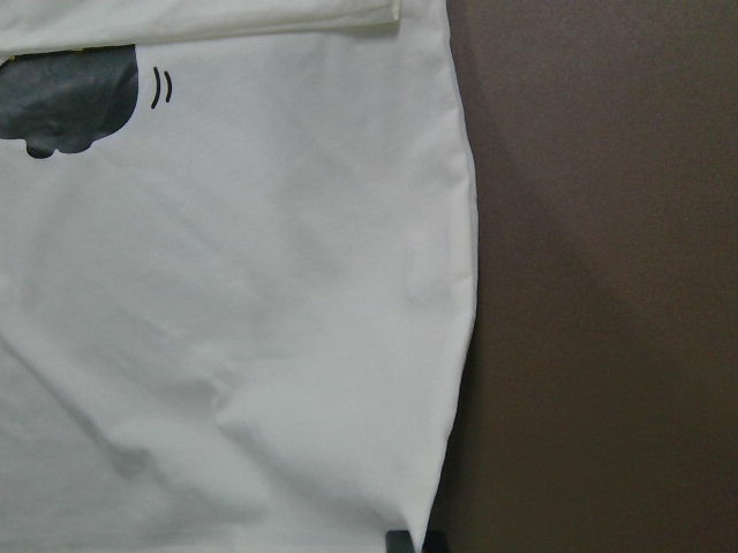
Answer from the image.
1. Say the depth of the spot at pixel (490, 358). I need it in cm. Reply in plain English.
The estimated depth of the spot at pixel (490, 358) from the camera is 24.1 centimeters.
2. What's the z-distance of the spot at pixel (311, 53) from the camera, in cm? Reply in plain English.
The spot at pixel (311, 53) sits 26.4 centimeters from the camera.
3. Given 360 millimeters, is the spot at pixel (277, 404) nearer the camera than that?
Yep.
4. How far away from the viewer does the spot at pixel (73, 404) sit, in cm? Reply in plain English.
The distance from the camera to the spot at pixel (73, 404) is 31.5 centimeters.
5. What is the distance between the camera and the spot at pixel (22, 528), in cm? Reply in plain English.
From where the picture was taken, the spot at pixel (22, 528) is about 32.9 centimeters away.
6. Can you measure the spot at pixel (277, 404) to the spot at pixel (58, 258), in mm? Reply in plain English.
The estimated distance from the spot at pixel (58, 258) to the spot at pixel (277, 404) is 166 millimeters.
